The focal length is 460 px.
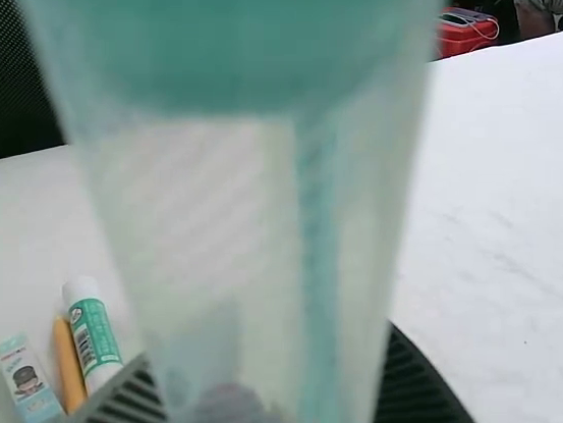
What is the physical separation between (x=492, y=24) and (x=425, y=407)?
1667mm

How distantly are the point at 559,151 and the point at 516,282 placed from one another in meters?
0.17

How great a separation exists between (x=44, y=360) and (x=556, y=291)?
27.8cm

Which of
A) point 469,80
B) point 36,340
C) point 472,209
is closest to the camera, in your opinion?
point 36,340

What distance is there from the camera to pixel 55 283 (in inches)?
10.57

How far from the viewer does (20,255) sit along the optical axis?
290 mm

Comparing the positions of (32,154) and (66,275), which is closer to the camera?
(66,275)

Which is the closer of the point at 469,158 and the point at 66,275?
the point at 66,275

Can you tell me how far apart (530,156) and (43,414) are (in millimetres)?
381

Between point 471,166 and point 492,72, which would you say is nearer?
point 471,166

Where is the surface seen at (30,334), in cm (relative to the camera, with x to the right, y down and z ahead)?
(-13.3, 6.5, 23.9)

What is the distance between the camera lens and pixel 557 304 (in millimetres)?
260

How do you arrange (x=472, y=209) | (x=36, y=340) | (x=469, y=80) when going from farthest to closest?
(x=469, y=80)
(x=472, y=209)
(x=36, y=340)

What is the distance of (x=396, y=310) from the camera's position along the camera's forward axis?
25.9 centimetres

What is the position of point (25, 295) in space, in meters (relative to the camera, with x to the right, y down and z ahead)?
(-0.148, 0.048, 0.262)

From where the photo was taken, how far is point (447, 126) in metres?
0.43

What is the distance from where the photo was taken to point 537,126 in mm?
423

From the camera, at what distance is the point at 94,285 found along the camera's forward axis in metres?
0.25

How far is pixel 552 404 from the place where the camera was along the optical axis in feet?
0.70

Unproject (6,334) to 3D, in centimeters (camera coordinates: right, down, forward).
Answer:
(-14.6, 6.6, 23.9)

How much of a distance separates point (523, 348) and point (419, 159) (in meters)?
0.20

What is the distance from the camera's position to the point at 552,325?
248mm

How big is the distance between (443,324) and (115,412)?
0.642 feet
